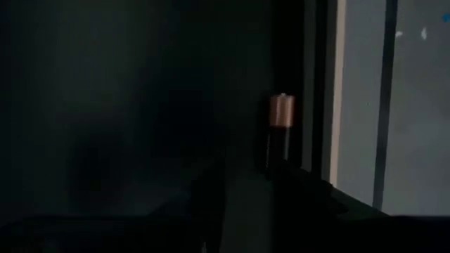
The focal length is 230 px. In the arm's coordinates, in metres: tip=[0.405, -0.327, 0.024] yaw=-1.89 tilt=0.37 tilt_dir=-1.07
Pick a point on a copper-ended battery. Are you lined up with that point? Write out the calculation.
Copper-ended battery: at (280, 133)
Where the gripper would land: (233, 155)
Gap right in the picture: about 0.022 m
Gap up in the picture: about 0.014 m
Picture right, in the arm's axes = (cos(yaw), sin(yaw)) = (cos(-1.89), sin(-1.89)) = (-0.314, -0.949)
Picture up, in the arm's axes = (-sin(yaw), cos(yaw)) = (0.949, -0.314)
Move = gap right * picture right + gap up * picture up = 0.022 * (-0.314, -0.949) + 0.014 * (0.949, -0.314) = (0.006, -0.025) m
Target = tip + move = (0.405, -0.327) + (0.006, -0.025) = (0.411, -0.352) m
Distance to move = sqrt(0.006^2 + (-0.025)^2) = 0.026 m
Lined up (within 0.02 m)? 0.026 >= 0.02, so no
